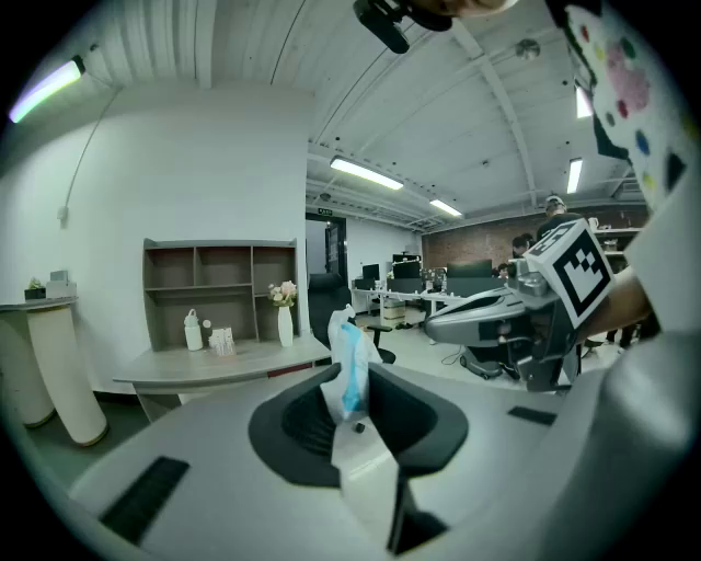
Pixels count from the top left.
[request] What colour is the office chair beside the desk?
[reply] The office chair is black.
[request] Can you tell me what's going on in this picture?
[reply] A gripper holds a crumpled white and blue item in an office, with a desk and shelves on the left, a second gripper device on the right, and people and monitors in the background.
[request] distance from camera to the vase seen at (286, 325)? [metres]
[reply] 0.80
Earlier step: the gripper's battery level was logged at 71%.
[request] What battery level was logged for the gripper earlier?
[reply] The gripper's battery level was logged at 71%.
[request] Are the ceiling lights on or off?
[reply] The ceiling lights are on.
